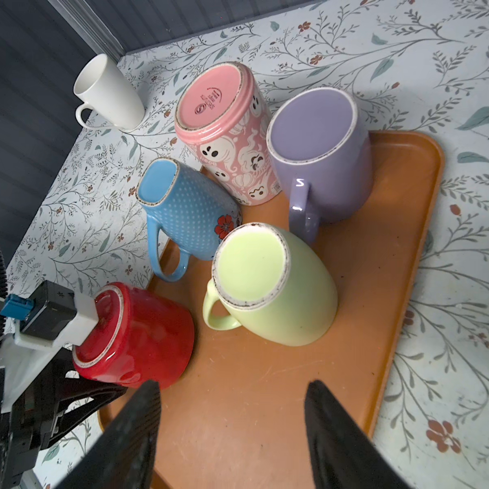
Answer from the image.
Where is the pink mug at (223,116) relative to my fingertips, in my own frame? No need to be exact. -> To land the fingertips on the pink mug at (223,116), translate the gripper 0 inches left, 3 inches up and 7 inches forward.
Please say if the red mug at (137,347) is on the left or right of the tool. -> Relative to the end effector, the red mug at (137,347) falls on the left.
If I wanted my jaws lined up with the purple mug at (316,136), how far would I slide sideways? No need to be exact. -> The left/right displacement of the purple mug at (316,136) relative to the tool tip is 3 inches right.
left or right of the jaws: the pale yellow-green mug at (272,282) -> Horizontally, the pale yellow-green mug at (272,282) is offset from the gripper to the right.
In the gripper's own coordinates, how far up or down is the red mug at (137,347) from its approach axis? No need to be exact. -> The TCP, moving up or down in the gripper's own frame to center on the red mug at (137,347), needs to go 4 inches down.
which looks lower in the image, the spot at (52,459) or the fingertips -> The spot at (52,459) is lower in the image.
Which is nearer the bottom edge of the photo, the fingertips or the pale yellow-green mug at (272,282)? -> The fingertips are closer to the bottom edge than the pale yellow-green mug at (272,282).
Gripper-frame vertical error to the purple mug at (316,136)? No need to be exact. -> The TCP, moving up or down in the gripper's own frame to center on the purple mug at (316,136), needs to go 2 inches up.
